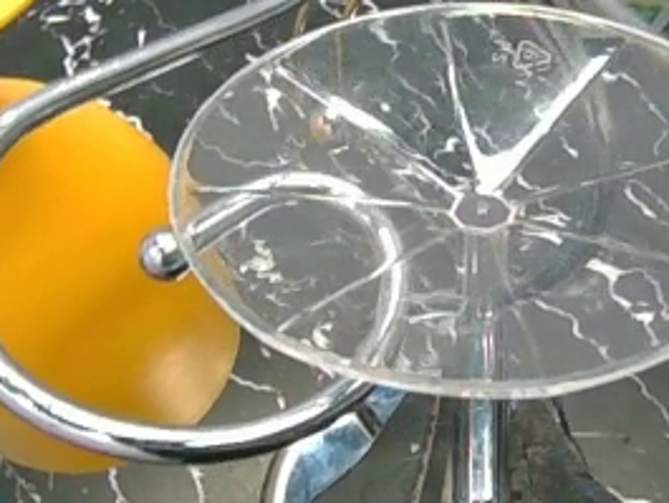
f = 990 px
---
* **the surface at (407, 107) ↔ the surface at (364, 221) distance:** 0.021 m
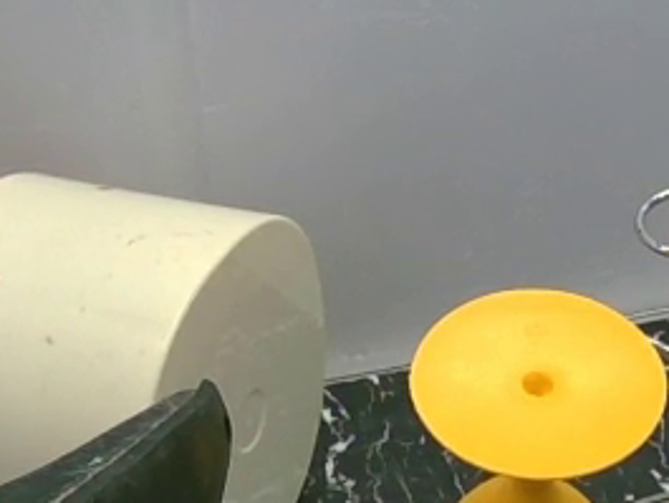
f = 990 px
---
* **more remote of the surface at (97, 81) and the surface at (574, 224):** the surface at (574, 224)
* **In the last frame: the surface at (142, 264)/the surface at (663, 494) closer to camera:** the surface at (142, 264)
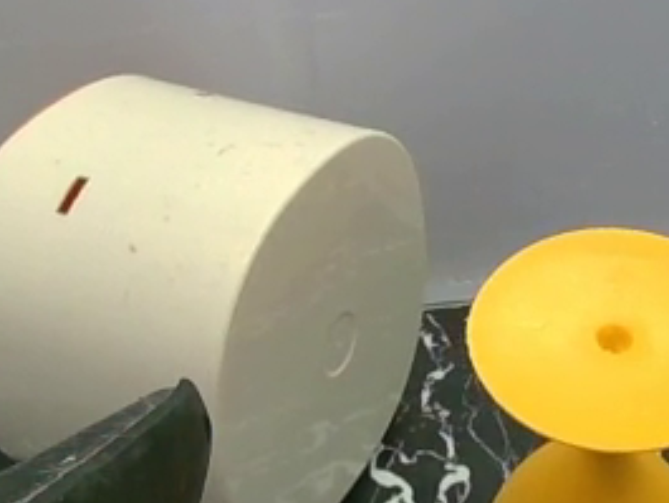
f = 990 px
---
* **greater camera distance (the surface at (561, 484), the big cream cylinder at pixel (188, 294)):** the big cream cylinder at pixel (188, 294)
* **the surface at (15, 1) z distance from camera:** 0.679 m
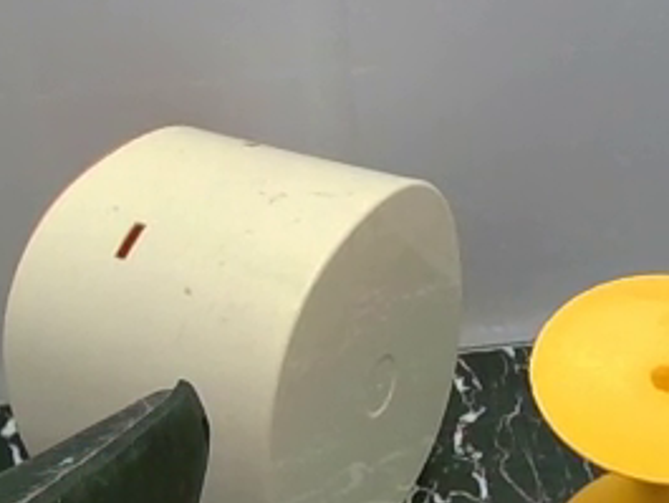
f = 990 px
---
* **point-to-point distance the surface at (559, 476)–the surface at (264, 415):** 0.282 m
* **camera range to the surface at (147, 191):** 0.551 m
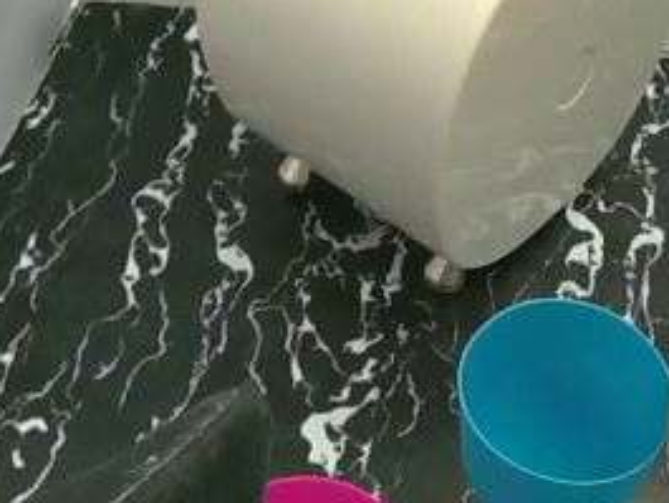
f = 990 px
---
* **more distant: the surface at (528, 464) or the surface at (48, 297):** the surface at (48, 297)
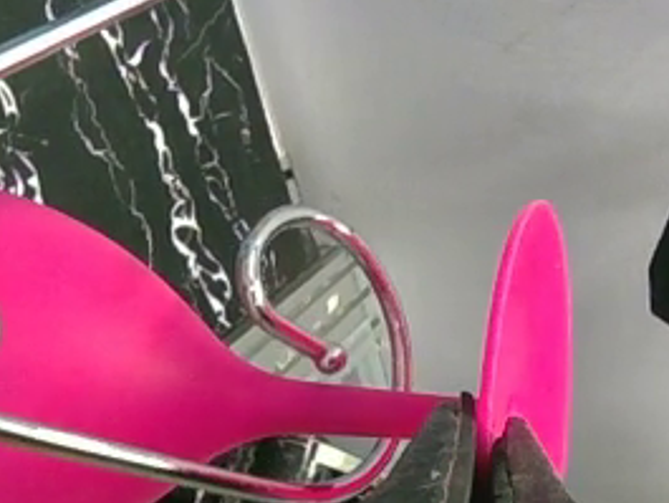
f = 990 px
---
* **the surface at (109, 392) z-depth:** 0.175 m
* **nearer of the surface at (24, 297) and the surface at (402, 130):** the surface at (24, 297)
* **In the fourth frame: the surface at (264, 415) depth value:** 0.475 m
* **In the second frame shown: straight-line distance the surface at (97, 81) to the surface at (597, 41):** 0.370 m
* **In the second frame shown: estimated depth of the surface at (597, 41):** 0.758 m
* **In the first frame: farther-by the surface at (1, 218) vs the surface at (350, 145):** 0.064 m
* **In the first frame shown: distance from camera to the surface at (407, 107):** 0.147 m
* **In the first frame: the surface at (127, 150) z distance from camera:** 0.236 m
